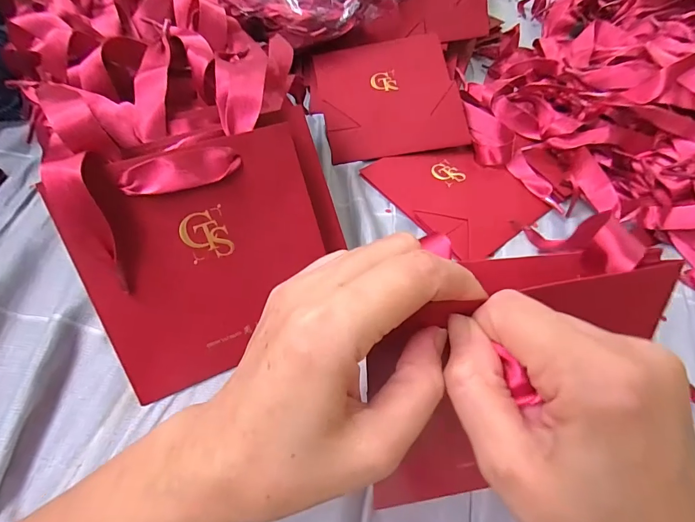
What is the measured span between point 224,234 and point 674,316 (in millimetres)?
341

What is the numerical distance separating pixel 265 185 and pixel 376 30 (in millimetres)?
298

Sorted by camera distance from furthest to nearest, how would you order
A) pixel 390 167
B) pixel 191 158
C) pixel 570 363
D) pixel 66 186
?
pixel 390 167 > pixel 191 158 > pixel 66 186 > pixel 570 363

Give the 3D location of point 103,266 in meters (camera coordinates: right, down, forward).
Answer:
(-0.133, 0.003, 0.208)

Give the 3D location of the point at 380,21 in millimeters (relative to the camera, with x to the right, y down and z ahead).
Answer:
(37, -270, 430)

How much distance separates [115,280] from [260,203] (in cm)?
9.2

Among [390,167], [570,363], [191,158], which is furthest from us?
[390,167]

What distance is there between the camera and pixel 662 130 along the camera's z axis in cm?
34.5

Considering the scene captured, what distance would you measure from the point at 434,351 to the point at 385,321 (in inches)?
1.43

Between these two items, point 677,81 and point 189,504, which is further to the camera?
point 677,81

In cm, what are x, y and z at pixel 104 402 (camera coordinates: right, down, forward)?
(-15.1, 8.8, 23.7)

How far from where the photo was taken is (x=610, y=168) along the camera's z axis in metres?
0.36

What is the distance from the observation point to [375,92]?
1.321 feet

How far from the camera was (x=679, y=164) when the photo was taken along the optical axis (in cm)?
33.5

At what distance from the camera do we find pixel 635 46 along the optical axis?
0.38 meters

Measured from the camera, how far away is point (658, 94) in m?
0.35

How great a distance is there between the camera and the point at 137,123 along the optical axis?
9.59 inches

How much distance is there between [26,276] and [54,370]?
0.285 ft

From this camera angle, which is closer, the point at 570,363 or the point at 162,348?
the point at 570,363

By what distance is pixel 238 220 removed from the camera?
9.35 inches

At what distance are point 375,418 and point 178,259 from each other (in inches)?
6.18

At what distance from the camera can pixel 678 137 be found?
0.34 m
